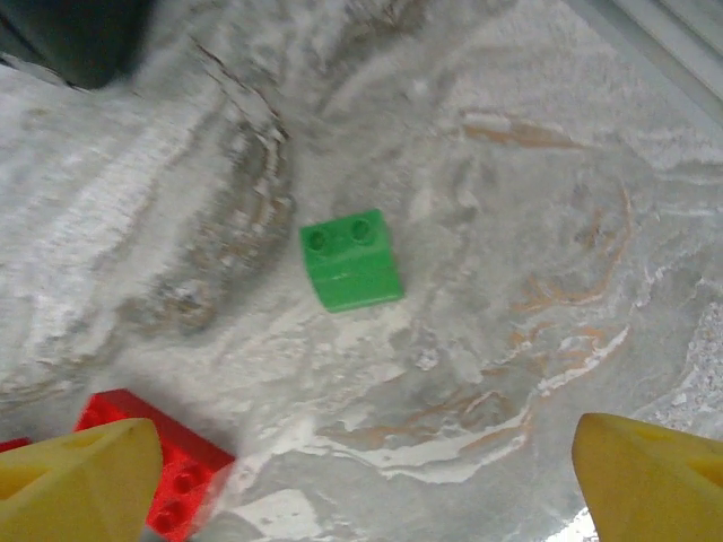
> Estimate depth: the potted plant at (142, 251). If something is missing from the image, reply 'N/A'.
N/A
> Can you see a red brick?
Yes
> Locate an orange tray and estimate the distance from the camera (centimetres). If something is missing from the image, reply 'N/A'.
N/A
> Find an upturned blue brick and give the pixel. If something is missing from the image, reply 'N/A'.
N/A
